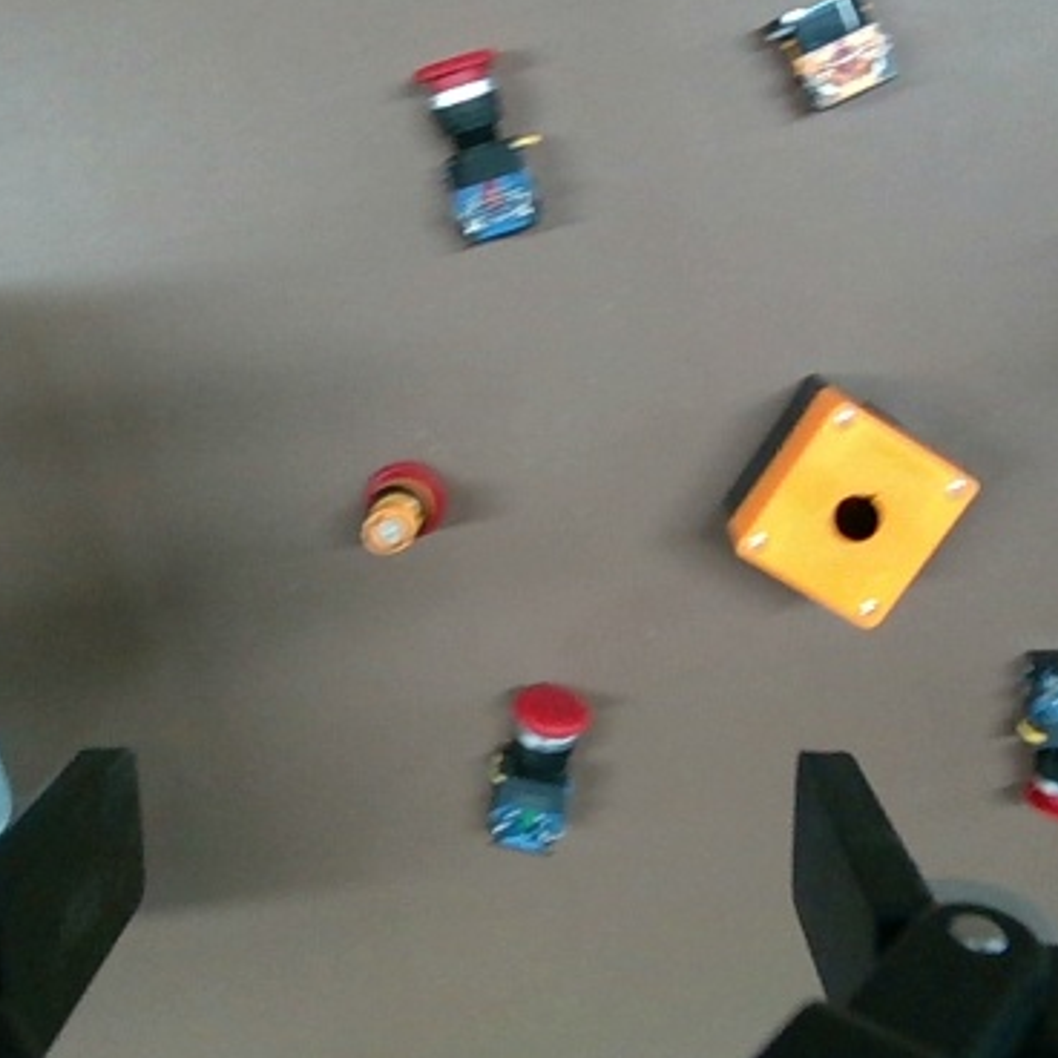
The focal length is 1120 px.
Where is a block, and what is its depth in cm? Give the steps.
Pixel: (843, 504)
Edges: (791, 588), (895, 429)
Apparent span = √((895 - 791)² + (588 - 429)²) = 190 px
Physical span ≈ 8.1 cm
Depth = focal length · physical span / apparent span = 1120 · 8.1 / 190 = 47.7 cm
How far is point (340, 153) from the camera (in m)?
0.50
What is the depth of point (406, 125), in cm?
50.0
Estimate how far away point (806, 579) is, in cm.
47.7
